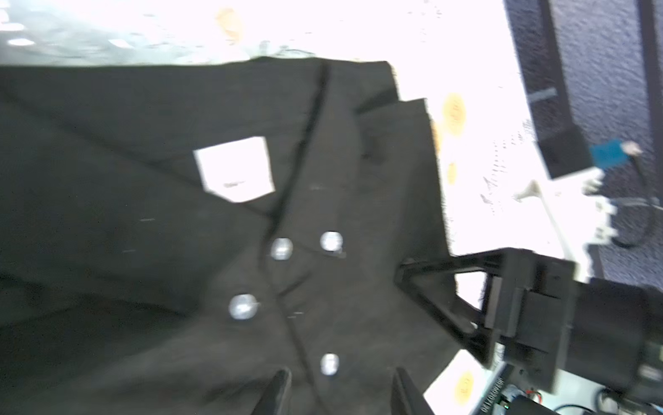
the point at (239, 247) depth estimate - 14 cm
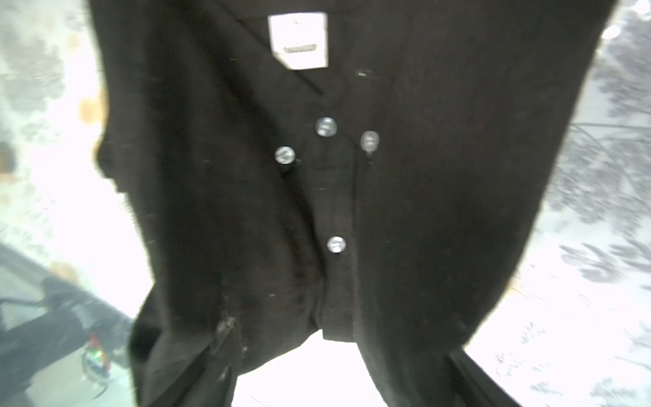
the point at (292, 166) depth estimate - 15 cm
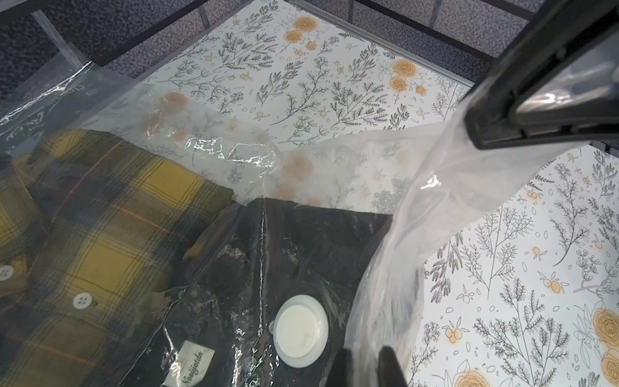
the point at (545, 322) depth estimate - 30 cm
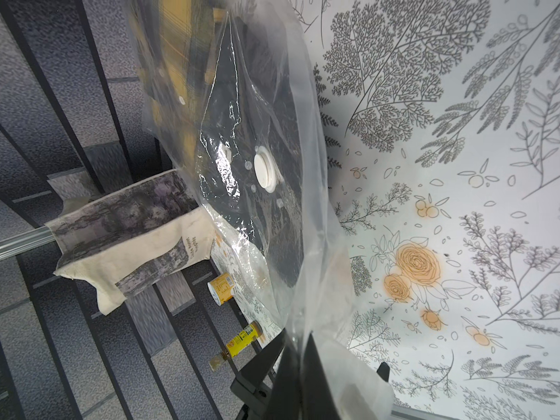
the point at (417, 154) depth estimate - 17 cm
